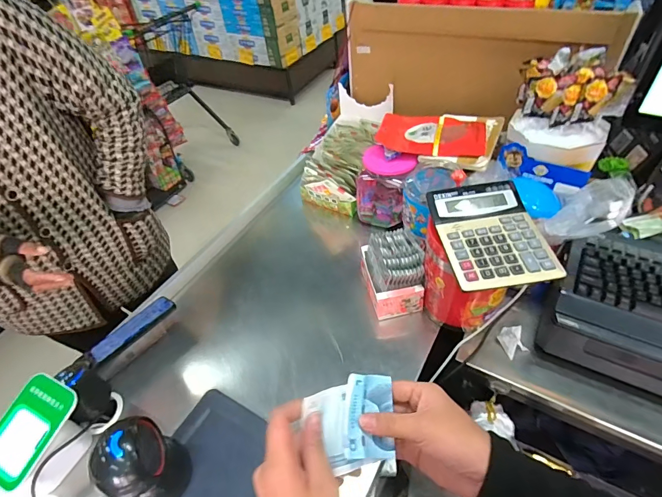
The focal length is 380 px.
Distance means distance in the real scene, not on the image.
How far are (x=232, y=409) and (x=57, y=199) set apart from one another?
1.769ft

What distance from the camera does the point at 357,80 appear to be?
39.08 inches

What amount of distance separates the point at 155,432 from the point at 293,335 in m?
0.28

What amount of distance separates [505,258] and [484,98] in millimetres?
535

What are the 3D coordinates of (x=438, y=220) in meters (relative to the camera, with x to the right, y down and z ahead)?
(0.171, -0.045, 0.599)

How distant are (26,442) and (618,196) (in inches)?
39.20

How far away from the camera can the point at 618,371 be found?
0.60m

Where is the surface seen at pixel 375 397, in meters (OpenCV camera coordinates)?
(0.041, 0.136, 0.347)

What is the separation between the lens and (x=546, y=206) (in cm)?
70.2

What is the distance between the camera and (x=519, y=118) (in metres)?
0.73

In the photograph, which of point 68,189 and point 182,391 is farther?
point 68,189

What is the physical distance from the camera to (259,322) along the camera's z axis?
76.6 centimetres

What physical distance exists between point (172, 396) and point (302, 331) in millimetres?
259

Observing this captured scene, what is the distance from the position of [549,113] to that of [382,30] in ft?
1.44

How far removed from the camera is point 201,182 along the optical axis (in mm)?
2656

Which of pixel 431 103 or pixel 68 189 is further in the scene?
pixel 431 103

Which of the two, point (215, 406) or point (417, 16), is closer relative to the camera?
point (215, 406)

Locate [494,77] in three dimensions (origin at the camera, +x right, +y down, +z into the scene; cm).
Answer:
(37.5, -39.1, 86.4)

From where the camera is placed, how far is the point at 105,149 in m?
0.80

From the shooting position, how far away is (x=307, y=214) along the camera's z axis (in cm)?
104.3

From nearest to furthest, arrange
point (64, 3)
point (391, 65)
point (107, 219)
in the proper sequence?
point (107, 219), point (391, 65), point (64, 3)

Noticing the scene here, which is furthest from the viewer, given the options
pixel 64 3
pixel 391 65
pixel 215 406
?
pixel 64 3

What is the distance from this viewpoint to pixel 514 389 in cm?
64.5
